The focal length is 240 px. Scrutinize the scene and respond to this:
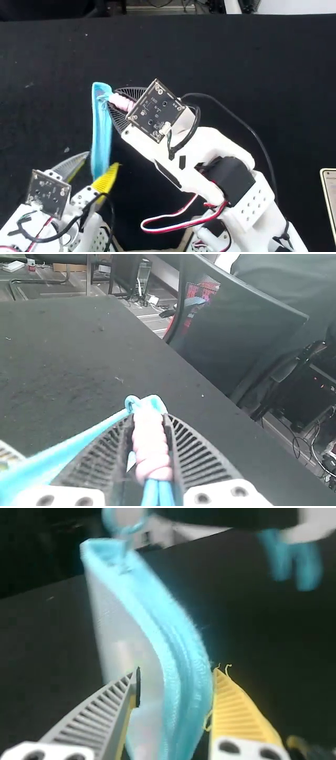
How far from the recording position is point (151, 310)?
2146 millimetres

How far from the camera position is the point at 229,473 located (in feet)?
0.29

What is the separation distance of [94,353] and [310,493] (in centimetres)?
48.6

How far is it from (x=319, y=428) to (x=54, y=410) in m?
1.58

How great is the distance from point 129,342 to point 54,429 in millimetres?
273

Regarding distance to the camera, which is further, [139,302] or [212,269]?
[139,302]

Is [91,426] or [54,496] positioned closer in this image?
[54,496]

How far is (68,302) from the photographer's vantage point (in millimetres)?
624

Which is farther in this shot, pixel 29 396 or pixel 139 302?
pixel 139 302

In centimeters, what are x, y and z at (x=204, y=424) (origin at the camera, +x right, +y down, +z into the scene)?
(7.7, 8.9, 45.5)

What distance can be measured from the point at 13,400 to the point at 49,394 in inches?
2.11

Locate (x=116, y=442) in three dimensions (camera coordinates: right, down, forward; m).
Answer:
(-0.021, 0.028, 0.105)

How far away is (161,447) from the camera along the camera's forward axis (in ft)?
0.37

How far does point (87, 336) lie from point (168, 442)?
484 mm

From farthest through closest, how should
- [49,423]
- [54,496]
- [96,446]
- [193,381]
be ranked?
1. [193,381]
2. [49,423]
3. [96,446]
4. [54,496]

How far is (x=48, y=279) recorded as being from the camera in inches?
76.46

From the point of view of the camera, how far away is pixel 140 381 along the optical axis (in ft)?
1.61

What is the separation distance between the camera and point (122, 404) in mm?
437

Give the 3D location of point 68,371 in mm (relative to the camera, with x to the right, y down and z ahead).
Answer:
(-185, -12, 459)

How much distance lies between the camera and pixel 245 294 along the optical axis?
0.63 meters

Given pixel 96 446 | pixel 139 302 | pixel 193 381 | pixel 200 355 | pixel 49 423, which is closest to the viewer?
pixel 96 446

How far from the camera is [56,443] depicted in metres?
0.35

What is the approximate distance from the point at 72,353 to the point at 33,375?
9.1cm
